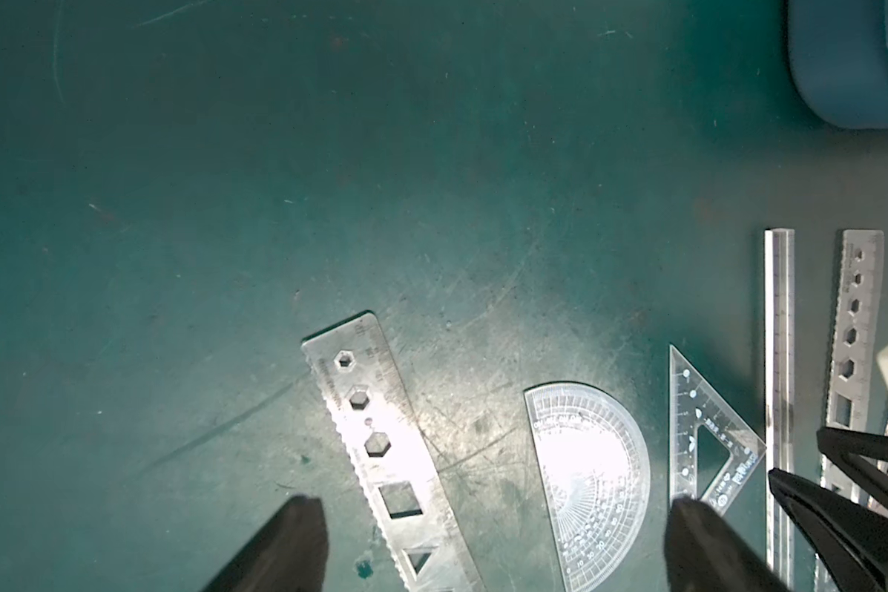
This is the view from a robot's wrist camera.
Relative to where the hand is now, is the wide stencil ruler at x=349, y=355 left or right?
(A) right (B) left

B

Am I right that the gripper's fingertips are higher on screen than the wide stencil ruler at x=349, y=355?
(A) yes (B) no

B

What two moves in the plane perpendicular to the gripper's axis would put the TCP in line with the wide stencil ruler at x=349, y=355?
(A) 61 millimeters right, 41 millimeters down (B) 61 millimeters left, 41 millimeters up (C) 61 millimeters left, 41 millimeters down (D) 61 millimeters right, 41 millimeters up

C

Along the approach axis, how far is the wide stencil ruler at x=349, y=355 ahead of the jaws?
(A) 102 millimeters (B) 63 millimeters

A

